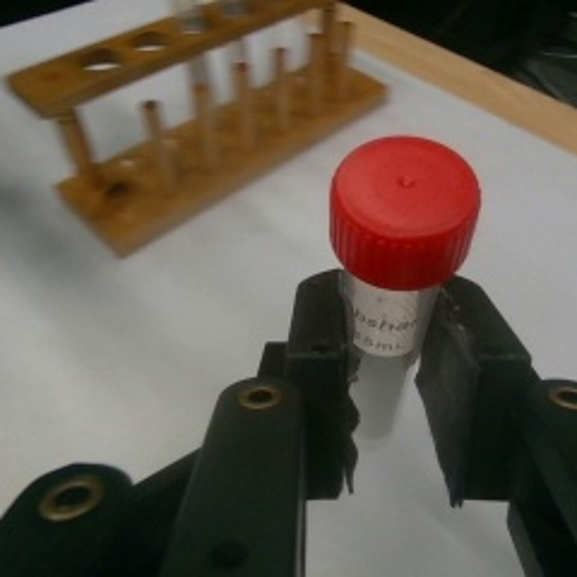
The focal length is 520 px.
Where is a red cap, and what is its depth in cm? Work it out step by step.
Position in the image: (402, 186)
Edges: (405, 138), (405, 289)
Span in the image = 289 − 138 = 151 px
True span ≈ 1.9 cm
Distance from the camera = focal length × true span / span in the image = 520 × 1.9 / 151 = 6.5 cm
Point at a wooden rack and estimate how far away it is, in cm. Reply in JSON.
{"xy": [138, 191], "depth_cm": 31.1}
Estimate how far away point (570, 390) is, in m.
0.07
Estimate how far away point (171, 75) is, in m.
0.42
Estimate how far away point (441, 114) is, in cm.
40.6
